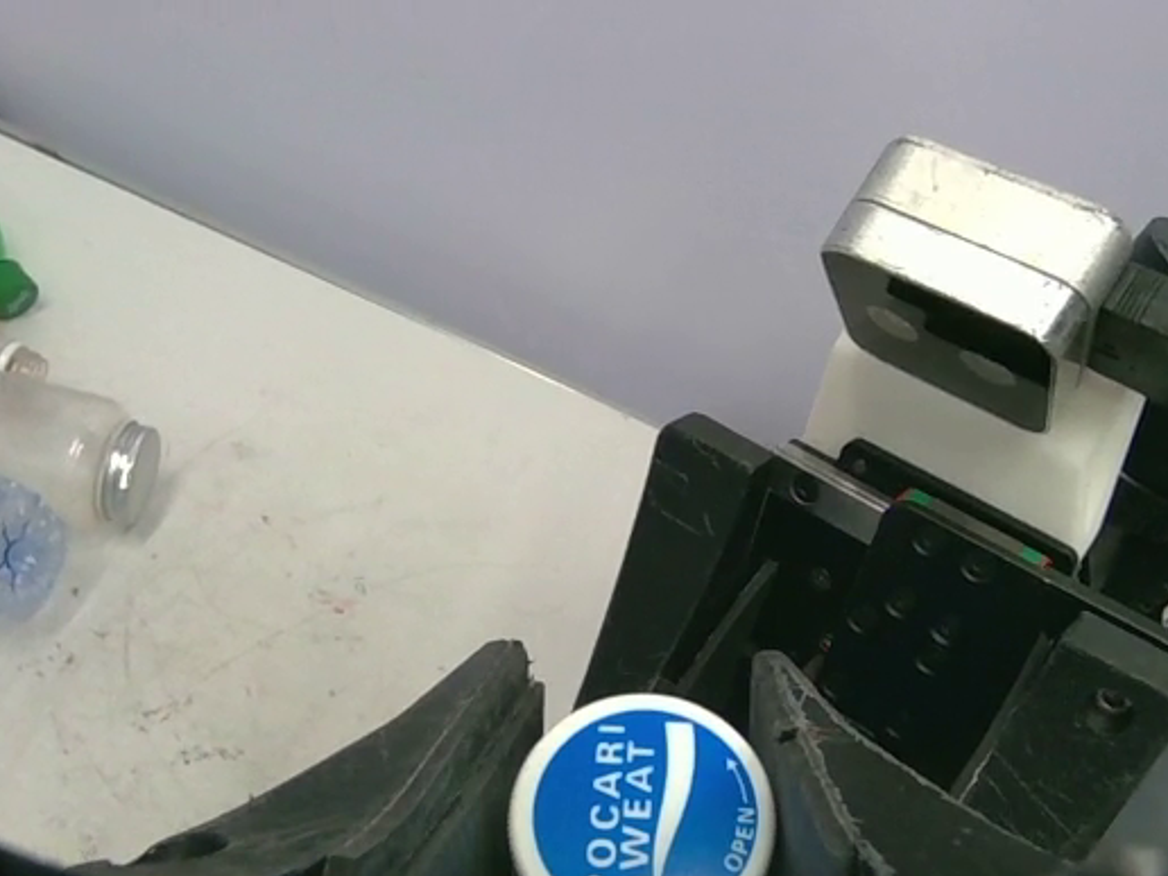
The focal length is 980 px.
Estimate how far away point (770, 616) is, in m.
0.208
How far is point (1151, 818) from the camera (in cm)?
69.0
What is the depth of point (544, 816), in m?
0.108
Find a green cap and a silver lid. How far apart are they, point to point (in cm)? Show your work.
Green cap: at (3, 284), depth ≈ 57.4 cm
Silver lid: at (130, 474), depth ≈ 49.8 cm
Gap in the image plane ≈ 16.9 cm
Depth gap = 57.4 - 49.8 = 7.6 cm
Total distance = √(gap in the image plane² + depth gap²) = √(16.9² + 7.6²) = 18.5 cm
